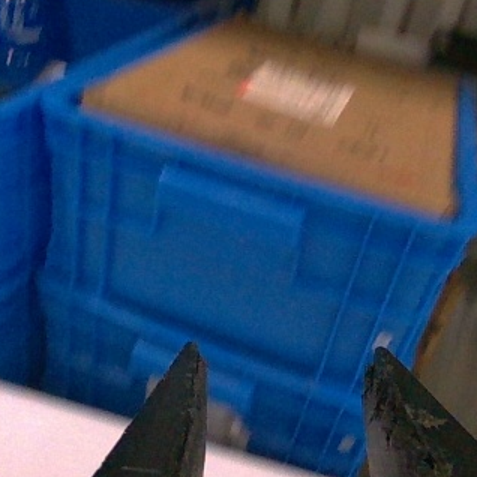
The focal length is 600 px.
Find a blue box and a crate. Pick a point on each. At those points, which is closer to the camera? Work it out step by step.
Blue box: at (299, 273), depth ≈ 42.7 cm
Crate: at (108, 353), depth ≈ 51.8 cm
Compare the depths: 42.7 < 51.8
Closer: blue box
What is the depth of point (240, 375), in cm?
47.8
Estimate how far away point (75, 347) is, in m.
0.529
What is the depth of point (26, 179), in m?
0.464
